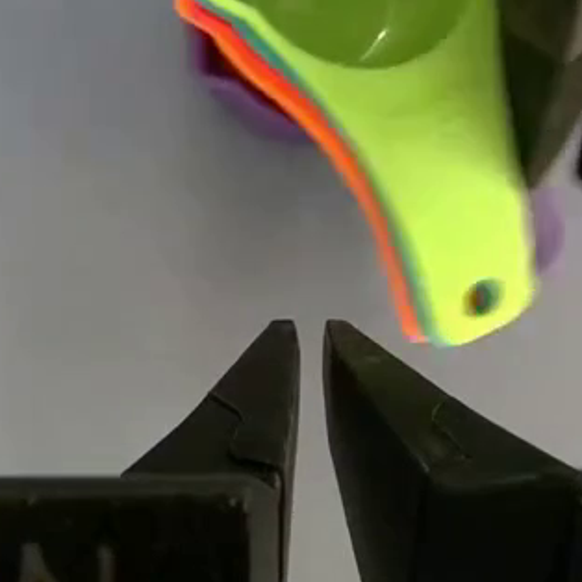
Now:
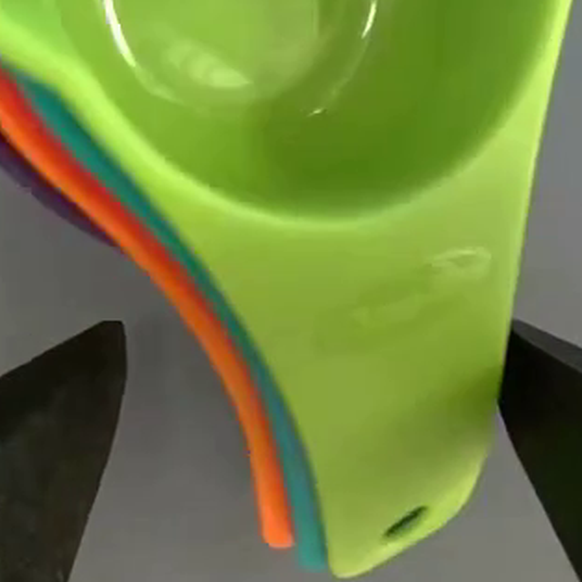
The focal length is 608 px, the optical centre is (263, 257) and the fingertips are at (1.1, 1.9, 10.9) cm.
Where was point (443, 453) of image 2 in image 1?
[488, 222]
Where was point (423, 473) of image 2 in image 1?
[477, 245]
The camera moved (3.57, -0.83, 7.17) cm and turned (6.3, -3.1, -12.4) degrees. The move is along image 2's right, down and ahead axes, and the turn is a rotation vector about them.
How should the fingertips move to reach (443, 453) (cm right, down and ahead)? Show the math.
Same point in image 1: (488, 222)
Lens distortion: small
Corrected for the turn = (488, 222) rotated by (-6.3, 3.1, 12.4) degrees = (522, 342)
Disparity in y = 342 − 453 = -111 px
Pixels from centre = 342 − 257 = 85 px
Depth = (focal length × move down − pixels from centre × move ahead) ÷ disparity = (608 × (-0.83) − 85 × 7.17) ÷ (-111) = (-504.64 − 609.45) ÷ (-111) = -1114.09 ÷ (-111) = 10.0 cm
Right of the camera = (x − centre x) × depth ÷ focal length = (443 − 263) × 10.0 ÷ 608 = 3.0 cm
Down from the camera = (y − centre y) × depth ÷ focal length = (453 − 257) × 10.0 ÷ 608 = 3.2 cm
From the fingertips = (right, down, depth) − fingertips = (3.0, 3.2, 10.0) − (1.1, 1.9, 10.9) = (1.9, 1.3, -0.9) cm
Between the fingers? yes
